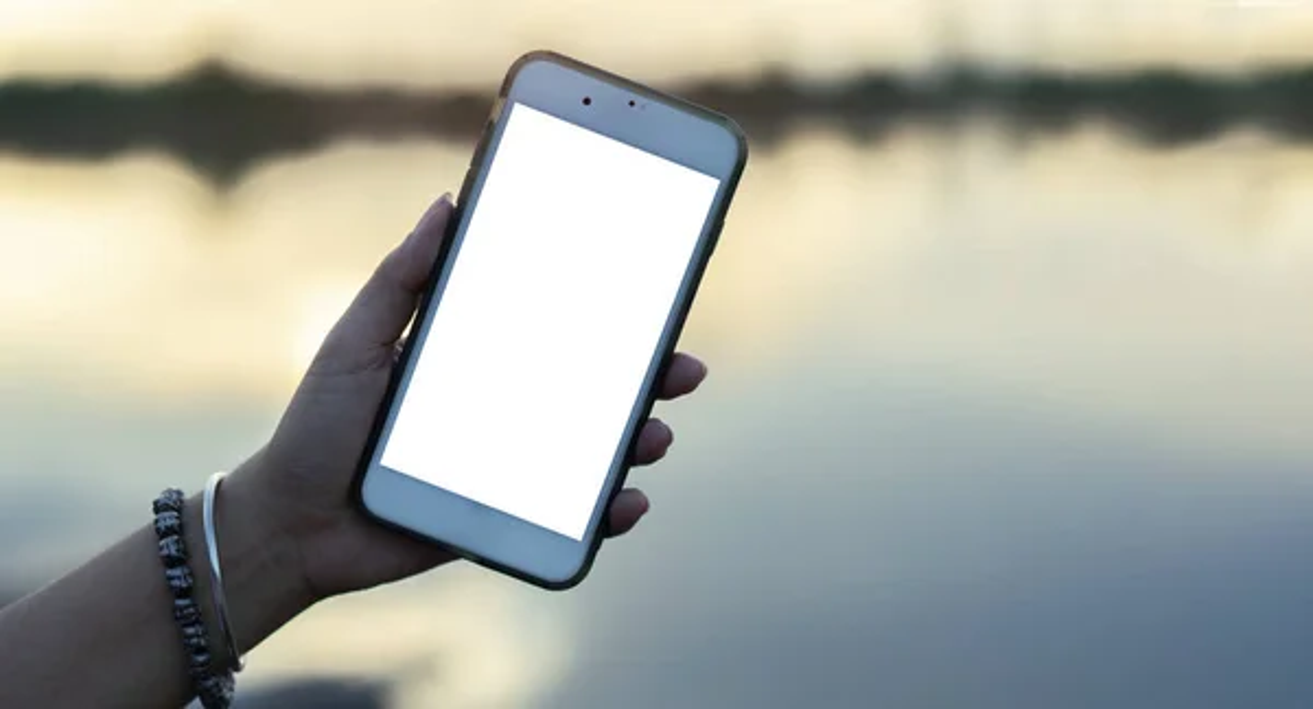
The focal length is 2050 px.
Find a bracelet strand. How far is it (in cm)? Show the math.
Location: (217, 572)
Edge pixels: (211, 475), (230, 670)
Size in pixels = √((230 - 211)² + (670 - 475)²) = 196 px
Actual size ≈ 5.9 cm
Distance from the camera = focal length × actual size / size in pixels = 2050 × 5.9 / 196 = 61.7 cm
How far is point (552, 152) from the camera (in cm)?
65.4
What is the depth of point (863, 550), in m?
0.866
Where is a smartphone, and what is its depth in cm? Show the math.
Location: (548, 320)
Edge pixels: (460, 552), (635, 84)
Size in pixels = √((635 - 460)² + (552 - 84)²) = 500 px
Actual size ≈ 16.0 cm
Distance from the camera = focal length × actual size / size in pixels = 2050 × 16.0 / 500 = 65.6 cm
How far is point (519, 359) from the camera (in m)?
0.661
